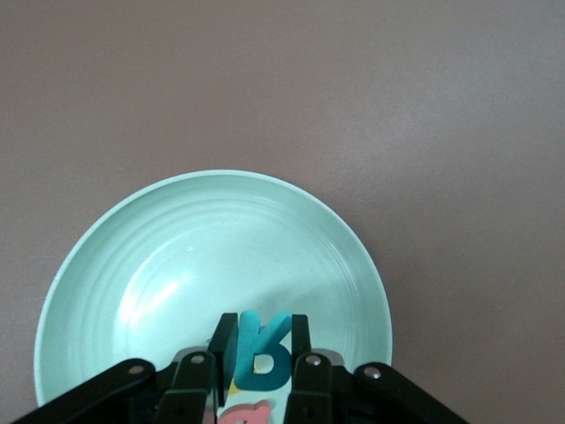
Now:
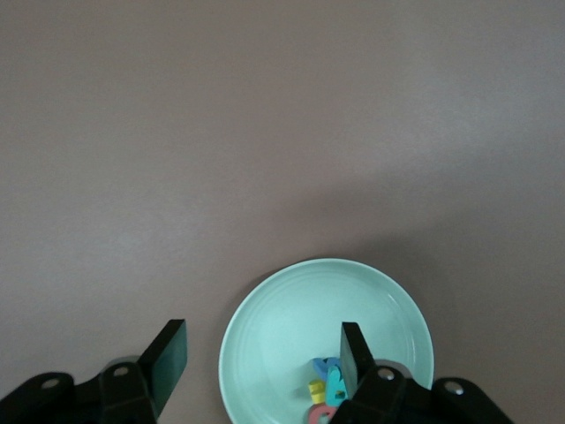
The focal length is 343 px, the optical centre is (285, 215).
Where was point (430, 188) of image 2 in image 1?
[340, 74]
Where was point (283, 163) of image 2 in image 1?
[127, 64]
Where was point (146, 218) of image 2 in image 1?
out of view
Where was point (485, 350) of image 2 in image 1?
[461, 282]
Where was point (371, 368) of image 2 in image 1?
on the gripper
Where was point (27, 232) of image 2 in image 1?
out of view
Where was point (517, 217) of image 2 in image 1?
[462, 99]
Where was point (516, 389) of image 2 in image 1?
[514, 330]
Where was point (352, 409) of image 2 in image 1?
on the gripper
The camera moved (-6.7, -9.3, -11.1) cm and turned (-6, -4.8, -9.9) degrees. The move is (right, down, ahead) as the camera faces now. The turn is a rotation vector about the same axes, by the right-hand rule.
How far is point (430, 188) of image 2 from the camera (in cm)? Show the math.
In image 1: (340, 74)
Lens distortion: small
With the camera's turn undone = (340, 74) rotated by (6, 4.8, 9.9) degrees = (402, 42)
Shift in y = 42 - 188 = -146 px
Pixels from centre = 42 - 215 = -173 px
Depth = (focal length * move down - pixels from centre * move ahead) / shift = (343 * (-9.3) - (-173) * (-11.1)) / (-146) = (-3189.9 - 1920.3) / (-146) = -5110.2 / (-146) = 35.0 cm
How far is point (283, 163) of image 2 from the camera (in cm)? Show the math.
In image 1: (127, 64)
Lens distortion: small
With the camera's turn undone = (127, 64) rotated by (6, 4.8, 9.9) degrees = (184, 1)
Shift in y = 1 - 163 = -162 px
Pixels from centre = 1 - 215 = -214 px
Depth = (focal length * move down - pixels from centre * move ahead) / shift = (343 * (-9.3) - (-214) * (-11.1)) / (-162) = (-3189.9 - 2375.4) / (-162) = -5565.3 / (-162) = 34.4 cm
